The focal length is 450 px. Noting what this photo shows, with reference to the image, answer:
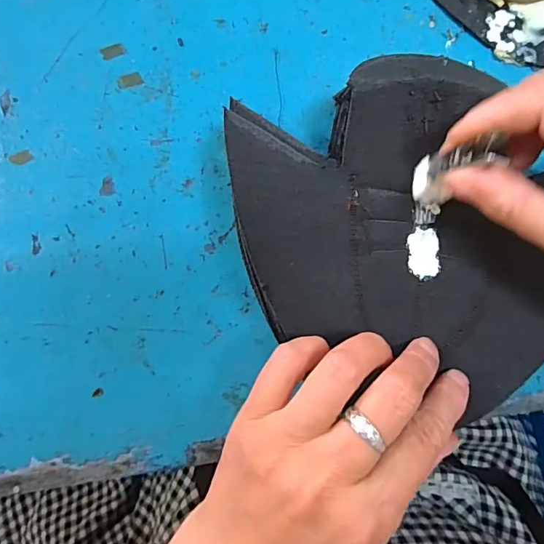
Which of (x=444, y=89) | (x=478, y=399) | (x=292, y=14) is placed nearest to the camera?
(x=444, y=89)

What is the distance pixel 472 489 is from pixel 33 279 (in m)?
0.332

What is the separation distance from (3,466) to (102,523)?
0.704ft

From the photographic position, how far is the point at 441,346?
0.731 feet

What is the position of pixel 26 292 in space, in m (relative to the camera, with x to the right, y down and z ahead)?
(-0.141, 0.009, 0.271)

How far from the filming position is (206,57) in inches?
10.15

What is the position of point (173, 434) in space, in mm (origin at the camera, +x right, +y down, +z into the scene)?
(-55, 90, 278)

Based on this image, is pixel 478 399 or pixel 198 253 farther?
pixel 198 253

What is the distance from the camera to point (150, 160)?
0.263m

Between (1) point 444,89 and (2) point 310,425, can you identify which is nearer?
(2) point 310,425

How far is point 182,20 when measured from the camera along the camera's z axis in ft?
0.837

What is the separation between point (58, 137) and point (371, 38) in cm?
19.9

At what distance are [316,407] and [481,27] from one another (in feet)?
0.785

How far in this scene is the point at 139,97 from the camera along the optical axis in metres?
0.260

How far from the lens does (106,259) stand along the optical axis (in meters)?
0.269

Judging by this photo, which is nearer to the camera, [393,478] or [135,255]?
[393,478]

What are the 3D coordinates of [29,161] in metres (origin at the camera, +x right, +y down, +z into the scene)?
(-0.143, -0.067, 0.265)

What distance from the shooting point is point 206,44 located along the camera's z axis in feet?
0.842

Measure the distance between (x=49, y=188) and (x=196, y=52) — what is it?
0.120 meters

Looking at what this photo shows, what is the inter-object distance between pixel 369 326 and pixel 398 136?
3.65 inches

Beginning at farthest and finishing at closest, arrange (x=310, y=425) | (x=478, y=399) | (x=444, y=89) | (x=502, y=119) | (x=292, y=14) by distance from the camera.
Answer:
(x=292, y=14) > (x=478, y=399) > (x=444, y=89) > (x=310, y=425) > (x=502, y=119)

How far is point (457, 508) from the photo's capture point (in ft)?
1.149

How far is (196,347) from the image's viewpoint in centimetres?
27.2
